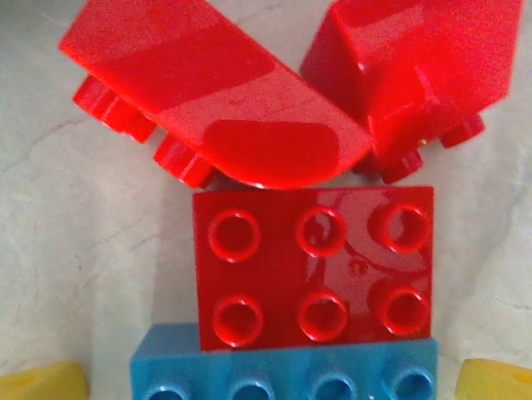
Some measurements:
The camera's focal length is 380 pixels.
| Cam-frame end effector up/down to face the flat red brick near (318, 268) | up |
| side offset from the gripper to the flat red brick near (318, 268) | right: 9 mm |
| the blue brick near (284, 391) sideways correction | right: 2 mm |
